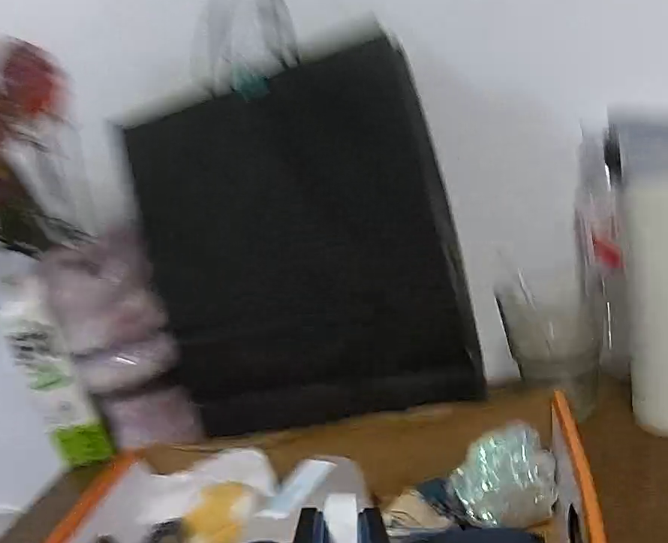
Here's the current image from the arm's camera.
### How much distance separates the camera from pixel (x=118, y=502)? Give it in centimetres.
36.0 centimetres, roughly.

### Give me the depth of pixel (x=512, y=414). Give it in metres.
That's 0.322 metres.

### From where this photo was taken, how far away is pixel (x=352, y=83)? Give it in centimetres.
Maybe 37.2 centimetres.

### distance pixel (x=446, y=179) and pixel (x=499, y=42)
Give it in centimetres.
Around 13.1 centimetres, point to point.

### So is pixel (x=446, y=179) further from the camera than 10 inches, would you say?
yep

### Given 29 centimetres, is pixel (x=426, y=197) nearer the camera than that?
nope

